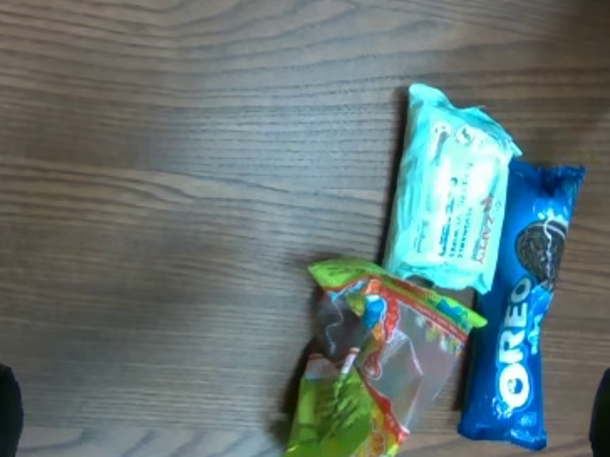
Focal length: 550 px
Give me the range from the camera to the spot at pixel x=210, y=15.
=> 0.328 m or so.
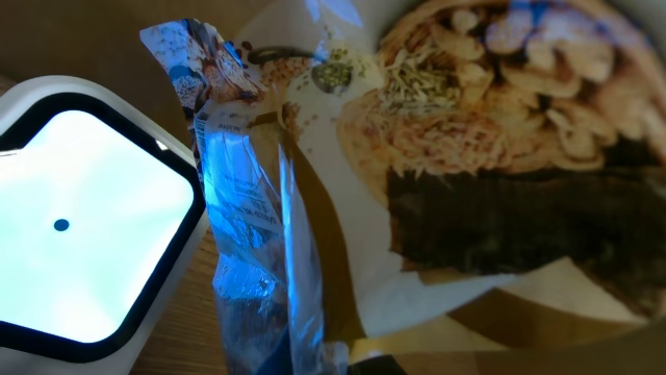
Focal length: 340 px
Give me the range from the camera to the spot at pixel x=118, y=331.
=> 0.129 m or so.
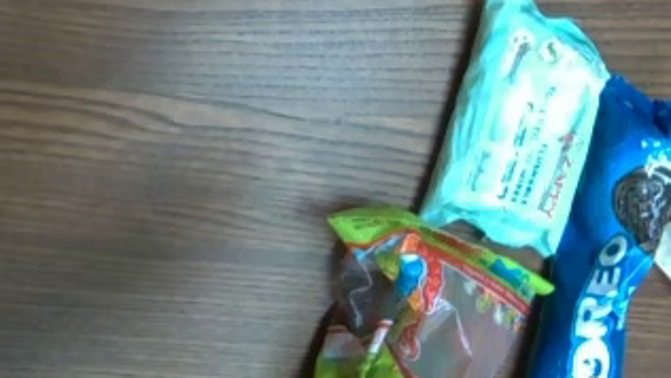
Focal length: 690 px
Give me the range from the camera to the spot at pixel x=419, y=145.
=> 0.363 m or so.
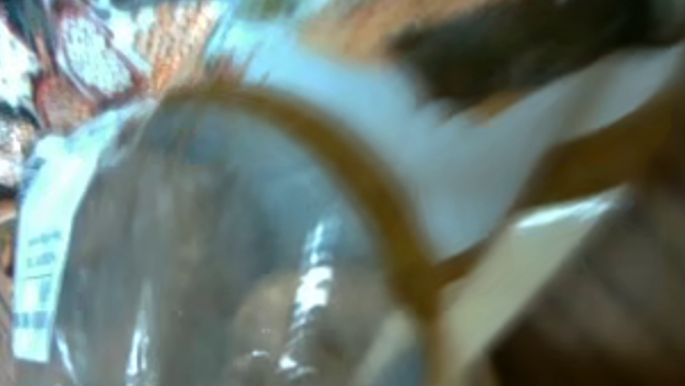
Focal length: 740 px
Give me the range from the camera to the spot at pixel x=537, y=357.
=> 0.120 m or so.
